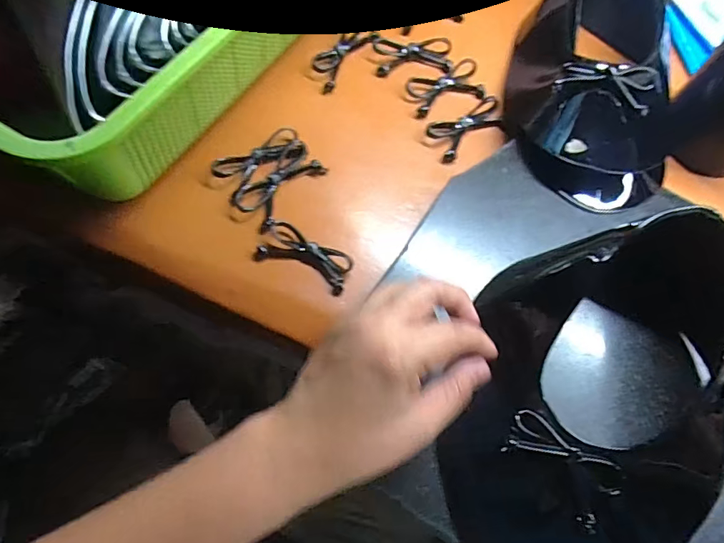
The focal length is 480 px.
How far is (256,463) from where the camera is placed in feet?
0.810

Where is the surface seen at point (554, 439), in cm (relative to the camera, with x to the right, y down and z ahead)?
(12.4, 10.8, 30.3)

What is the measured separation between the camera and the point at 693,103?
1.315ft

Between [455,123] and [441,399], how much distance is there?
0.881 ft

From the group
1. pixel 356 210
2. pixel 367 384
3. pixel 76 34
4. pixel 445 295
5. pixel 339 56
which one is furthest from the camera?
pixel 339 56

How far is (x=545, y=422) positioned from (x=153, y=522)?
0.233 m

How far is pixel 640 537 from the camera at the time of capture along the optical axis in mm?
286

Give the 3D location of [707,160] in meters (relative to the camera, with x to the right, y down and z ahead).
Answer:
(0.318, -0.102, 0.424)

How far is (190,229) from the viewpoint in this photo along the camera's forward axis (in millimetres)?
391

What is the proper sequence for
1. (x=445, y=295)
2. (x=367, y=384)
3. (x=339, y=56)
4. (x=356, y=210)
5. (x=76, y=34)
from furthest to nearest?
(x=339, y=56), (x=356, y=210), (x=76, y=34), (x=445, y=295), (x=367, y=384)

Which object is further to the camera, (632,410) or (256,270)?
(256,270)

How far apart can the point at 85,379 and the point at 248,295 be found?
739 millimetres

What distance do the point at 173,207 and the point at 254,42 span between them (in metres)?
0.143

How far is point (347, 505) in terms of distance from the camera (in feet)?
1.346

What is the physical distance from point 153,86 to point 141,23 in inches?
2.13

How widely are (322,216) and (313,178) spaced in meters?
0.038

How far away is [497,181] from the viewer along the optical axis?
0.394 meters

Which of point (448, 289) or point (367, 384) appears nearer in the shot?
point (367, 384)

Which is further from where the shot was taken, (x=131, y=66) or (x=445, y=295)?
(x=131, y=66)

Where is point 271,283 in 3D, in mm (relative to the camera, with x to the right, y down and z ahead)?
(-69, 9, 376)

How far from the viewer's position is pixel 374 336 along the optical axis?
0.244 m

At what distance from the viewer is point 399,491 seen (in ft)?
0.990

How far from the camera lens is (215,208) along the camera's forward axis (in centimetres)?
39.6
